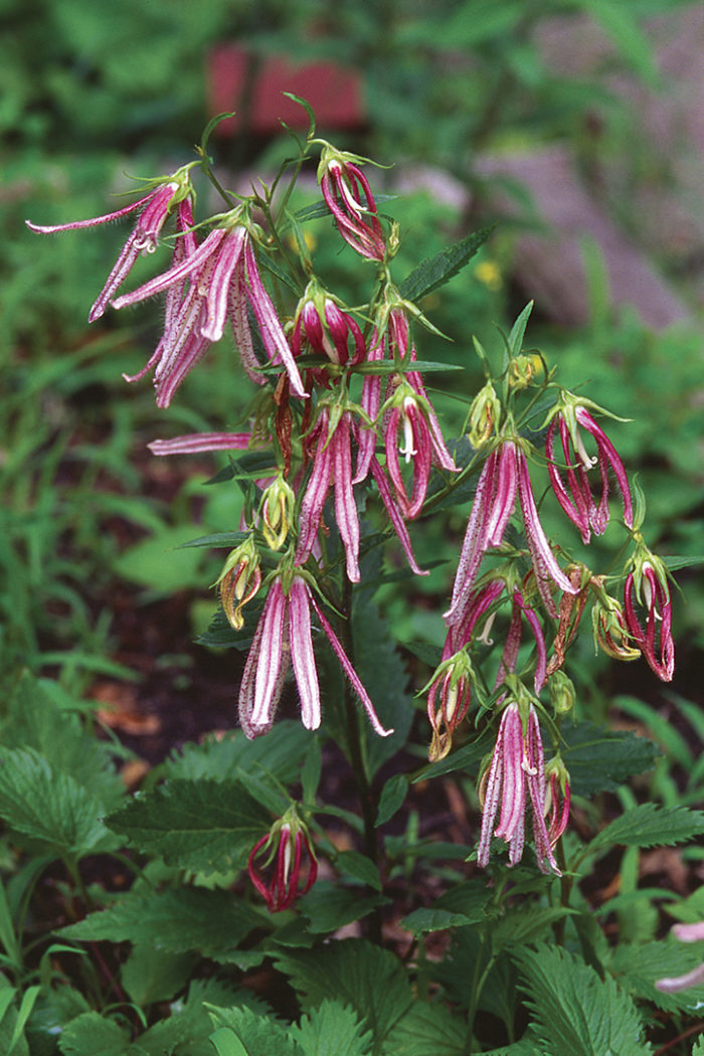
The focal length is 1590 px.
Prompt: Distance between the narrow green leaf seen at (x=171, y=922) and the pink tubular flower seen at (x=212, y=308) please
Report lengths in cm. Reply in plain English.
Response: Measured in 3D, the distance from the narrow green leaf seen at (x=171, y=922) to the pink tubular flower seen at (x=212, y=308) is 27.5 centimeters.

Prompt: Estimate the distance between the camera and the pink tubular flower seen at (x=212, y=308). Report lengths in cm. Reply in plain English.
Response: From the lens, the pink tubular flower seen at (x=212, y=308) is about 55.6 centimeters away.

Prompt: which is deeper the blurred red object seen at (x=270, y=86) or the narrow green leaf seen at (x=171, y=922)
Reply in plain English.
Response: For the blurred red object seen at (x=270, y=86) versus the narrow green leaf seen at (x=171, y=922), the deeper object is the blurred red object.

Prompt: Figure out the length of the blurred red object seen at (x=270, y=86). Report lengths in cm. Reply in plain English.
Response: Along its longest axis, the blurred red object seen at (x=270, y=86) measures 17.1 centimeters.

